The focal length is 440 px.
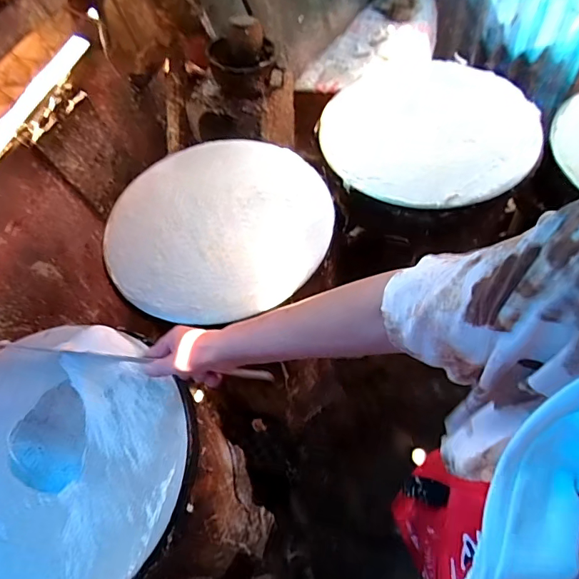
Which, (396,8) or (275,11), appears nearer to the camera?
(275,11)

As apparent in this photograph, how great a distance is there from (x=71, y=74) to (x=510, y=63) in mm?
1427

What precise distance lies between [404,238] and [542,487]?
2.138 feet

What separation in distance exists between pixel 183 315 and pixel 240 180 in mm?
265

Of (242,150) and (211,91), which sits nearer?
(242,150)

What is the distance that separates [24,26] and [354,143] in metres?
0.593

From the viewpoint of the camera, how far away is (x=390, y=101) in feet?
2.974

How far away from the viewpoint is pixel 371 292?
43.7 cm

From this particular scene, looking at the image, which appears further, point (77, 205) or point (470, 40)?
point (470, 40)

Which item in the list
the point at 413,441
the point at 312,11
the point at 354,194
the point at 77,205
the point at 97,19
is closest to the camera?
the point at 354,194

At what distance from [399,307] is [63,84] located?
846 mm

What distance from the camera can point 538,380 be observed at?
0.276 metres

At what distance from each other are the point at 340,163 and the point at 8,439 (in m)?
0.659

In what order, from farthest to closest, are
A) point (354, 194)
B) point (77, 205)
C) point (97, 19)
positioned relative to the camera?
point (77, 205), point (97, 19), point (354, 194)

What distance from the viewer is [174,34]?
3.205ft

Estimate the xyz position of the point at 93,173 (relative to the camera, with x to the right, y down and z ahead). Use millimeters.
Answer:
(-437, -259, 983)

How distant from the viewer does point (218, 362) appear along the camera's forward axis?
1.683ft

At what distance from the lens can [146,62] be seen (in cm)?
97.4

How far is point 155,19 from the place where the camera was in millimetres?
961

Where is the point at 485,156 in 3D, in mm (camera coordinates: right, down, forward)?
(343, -233, 781)

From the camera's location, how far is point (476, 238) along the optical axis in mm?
882

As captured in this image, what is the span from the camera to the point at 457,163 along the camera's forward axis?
77.8cm

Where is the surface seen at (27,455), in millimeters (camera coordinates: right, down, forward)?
(-332, 211, 561)
